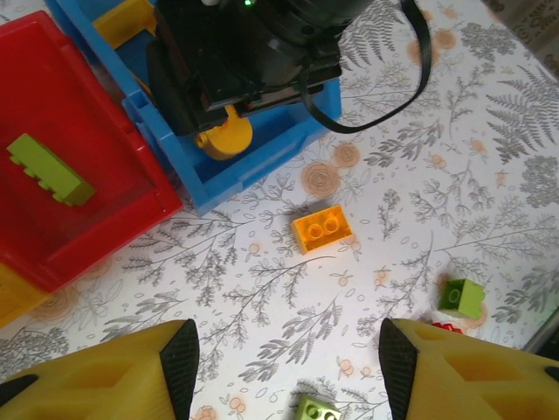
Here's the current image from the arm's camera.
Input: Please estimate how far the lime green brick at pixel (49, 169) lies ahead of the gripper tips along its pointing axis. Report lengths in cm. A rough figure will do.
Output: Approx. 19 cm.
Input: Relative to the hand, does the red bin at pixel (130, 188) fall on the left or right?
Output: Left.
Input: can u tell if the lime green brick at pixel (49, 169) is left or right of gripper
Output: Left.
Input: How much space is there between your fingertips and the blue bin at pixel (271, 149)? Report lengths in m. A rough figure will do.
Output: Approx. 0.21 m.
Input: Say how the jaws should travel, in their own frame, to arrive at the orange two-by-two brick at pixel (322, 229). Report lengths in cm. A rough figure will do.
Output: Right: 3 cm; down: 8 cm; forward: 20 cm.
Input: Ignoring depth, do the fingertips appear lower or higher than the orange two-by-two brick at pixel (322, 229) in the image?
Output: Lower.
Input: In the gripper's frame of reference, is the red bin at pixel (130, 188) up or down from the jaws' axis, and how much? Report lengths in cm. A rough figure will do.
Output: Down: 5 cm.
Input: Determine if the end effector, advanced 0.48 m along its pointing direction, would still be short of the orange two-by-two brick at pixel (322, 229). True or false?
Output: False.
